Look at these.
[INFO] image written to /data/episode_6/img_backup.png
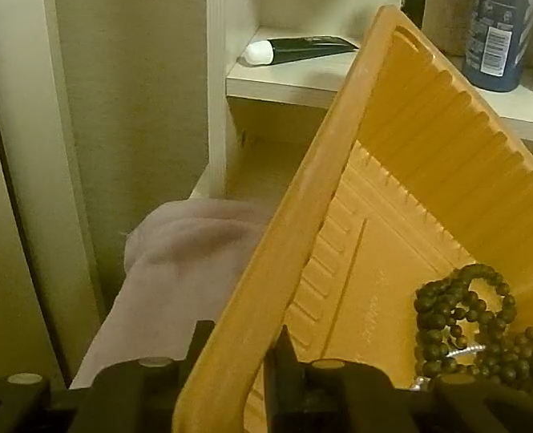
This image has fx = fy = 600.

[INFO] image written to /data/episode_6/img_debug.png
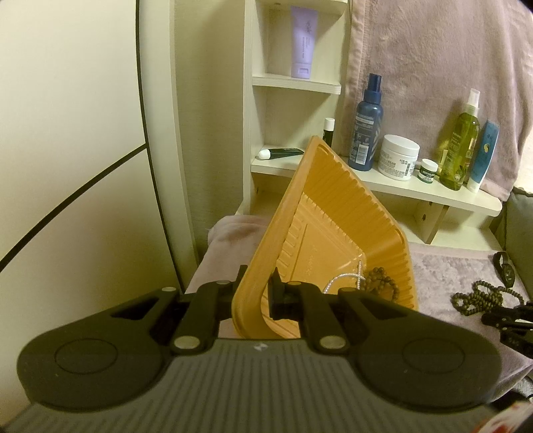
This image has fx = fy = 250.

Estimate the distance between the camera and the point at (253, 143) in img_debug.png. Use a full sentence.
The camera is separated from the point at (253, 143) in img_debug.png by 358 millimetres.
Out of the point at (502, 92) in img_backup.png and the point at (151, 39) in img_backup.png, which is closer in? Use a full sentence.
Of the two, the point at (502, 92) in img_backup.png and the point at (151, 39) in img_backup.png, the one nearest the camera is the point at (502, 92) in img_backup.png.
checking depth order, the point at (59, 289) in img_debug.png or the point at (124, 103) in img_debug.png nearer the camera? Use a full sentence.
Comparing the point at (59, 289) in img_debug.png and the point at (124, 103) in img_debug.png, the smaller distance from the camera belongs to the point at (59, 289) in img_debug.png.
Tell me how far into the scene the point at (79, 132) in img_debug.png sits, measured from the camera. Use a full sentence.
The camera is separated from the point at (79, 132) in img_debug.png by 262 millimetres.
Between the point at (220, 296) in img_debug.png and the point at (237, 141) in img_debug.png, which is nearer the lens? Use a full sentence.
From the camera's viewpoint, the closer of the point at (237, 141) in img_debug.png and the point at (220, 296) in img_debug.png is the point at (220, 296) in img_debug.png.
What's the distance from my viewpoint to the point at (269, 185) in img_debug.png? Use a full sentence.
The range from the camera to the point at (269, 185) in img_debug.png is 453 millimetres.
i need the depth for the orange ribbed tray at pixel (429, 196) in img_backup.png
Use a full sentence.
The distance between the lens and the orange ribbed tray at pixel (429, 196) in img_backup.png is 330 millimetres.
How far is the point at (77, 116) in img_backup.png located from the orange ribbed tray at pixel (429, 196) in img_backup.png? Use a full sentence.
From the point at (77, 116) in img_backup.png to the orange ribbed tray at pixel (429, 196) in img_backup.png it is 317 millimetres.
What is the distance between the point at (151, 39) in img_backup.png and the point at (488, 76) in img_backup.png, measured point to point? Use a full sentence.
The distance of the point at (151, 39) in img_backup.png from the point at (488, 76) in img_backup.png is about 254 millimetres.
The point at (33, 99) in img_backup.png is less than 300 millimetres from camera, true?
No.
